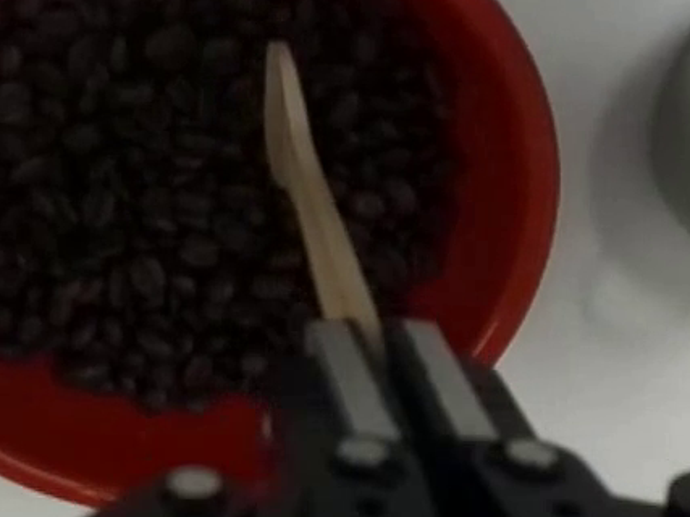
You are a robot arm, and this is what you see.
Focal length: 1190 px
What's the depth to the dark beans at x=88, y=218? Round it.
roughly 12 in

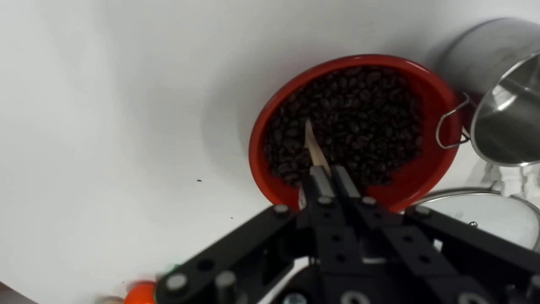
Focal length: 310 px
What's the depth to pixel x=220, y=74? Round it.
roughly 10 in

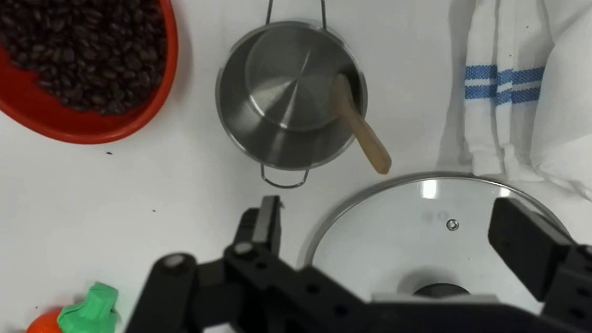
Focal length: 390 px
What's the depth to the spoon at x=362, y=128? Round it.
roughly 8 in

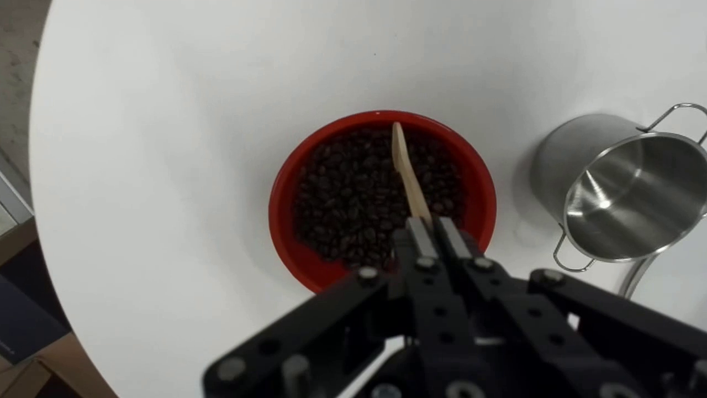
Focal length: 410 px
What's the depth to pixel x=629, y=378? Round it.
roughly 3 in

